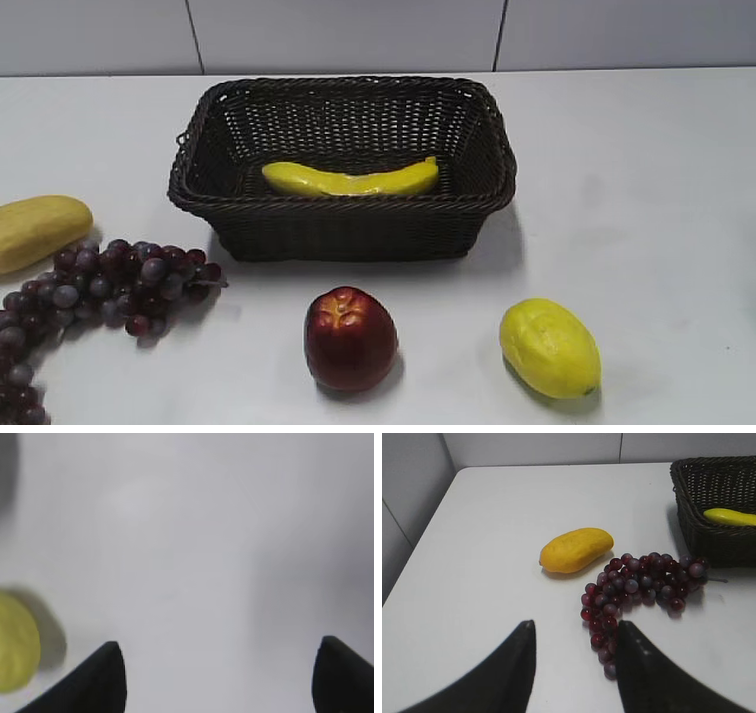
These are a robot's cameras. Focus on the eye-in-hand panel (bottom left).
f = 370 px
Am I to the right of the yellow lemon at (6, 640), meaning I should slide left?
Yes.

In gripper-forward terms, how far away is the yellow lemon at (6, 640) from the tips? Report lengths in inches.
5.2 in or so.

